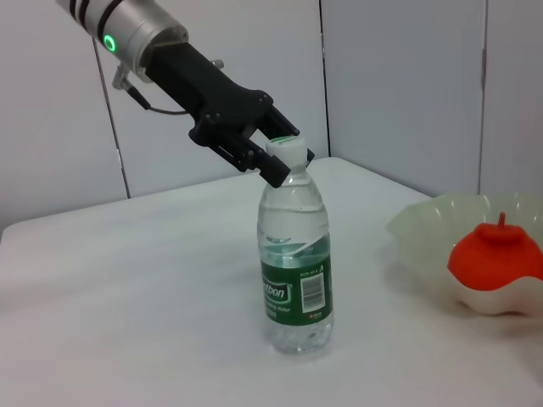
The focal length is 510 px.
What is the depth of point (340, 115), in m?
0.980
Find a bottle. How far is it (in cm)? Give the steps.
Position in the image: (293, 215)
Endpoints: (286, 137), (302, 353)
Span in pixels = sqrt((302 - 286)**2 + (353 - 137)**2) = 217 px
Actual span ~ 19.2 cm
Distance = focal length * actual span / span in pixels = 510 * 19.2 / 217 = 45.1 cm
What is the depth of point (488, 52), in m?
0.620
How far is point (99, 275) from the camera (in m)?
0.634
